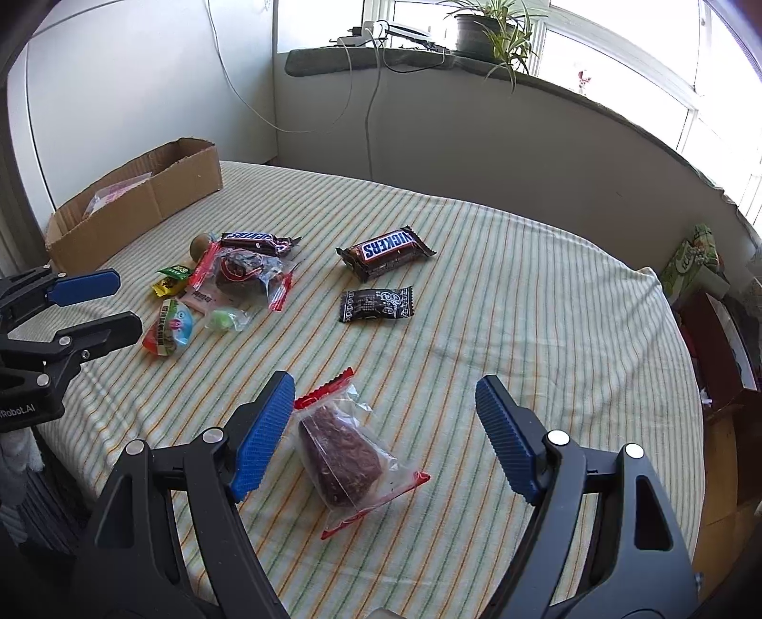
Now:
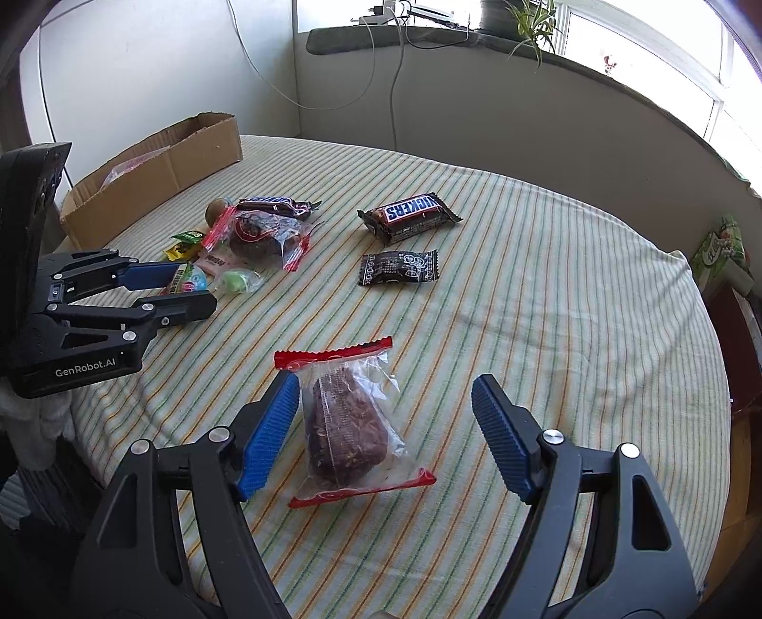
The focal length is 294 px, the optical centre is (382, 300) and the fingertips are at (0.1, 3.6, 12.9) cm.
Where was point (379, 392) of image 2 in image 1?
[363, 425]
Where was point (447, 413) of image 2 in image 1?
[425, 439]
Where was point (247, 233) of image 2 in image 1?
[233, 272]
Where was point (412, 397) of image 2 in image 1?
[393, 426]
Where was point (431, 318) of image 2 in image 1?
[408, 352]
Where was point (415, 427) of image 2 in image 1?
[397, 452]
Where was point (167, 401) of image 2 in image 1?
[166, 435]
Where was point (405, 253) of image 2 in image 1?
[381, 290]
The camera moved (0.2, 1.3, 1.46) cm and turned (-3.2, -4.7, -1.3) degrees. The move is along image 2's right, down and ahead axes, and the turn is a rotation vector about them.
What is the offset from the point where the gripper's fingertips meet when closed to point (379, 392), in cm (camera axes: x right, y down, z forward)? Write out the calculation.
In image 1: (363, 425)
Lens distortion: too large to triangulate
Depth by eye ≈ 11.6 cm
Right of the camera ≈ -0.1 cm
Down from the camera ≈ 3.8 cm
From the fingertips = (right, down, depth) - fingertips = (-0.1, 3.8, 11.6) - (0.1, 3.6, 12.9) = (-0.2, 0.2, -1.3) cm
Between the fingers? yes
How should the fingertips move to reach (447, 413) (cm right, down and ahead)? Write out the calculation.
In image 1: (425, 439)
Lens distortion: small
Corrected for the turn = (425, 439) rotated by (3.2, 4.7, 1.3) degrees = (446, 422)
Disparity in y = 422 - 413 = 9 px, too small to triangulate
Depth by eye ≈ 13.2 cm
Right of the camera ≈ 3.1 cm
Down from the camera ≈ 5.4 cm
From the fingertips = (right, down, depth) - fingertips = (3.1, 5.4, 13.2) - (0.1, 3.6, 12.9) = (3.0, 1.8, 0.3) cm
Between the fingers? maybe
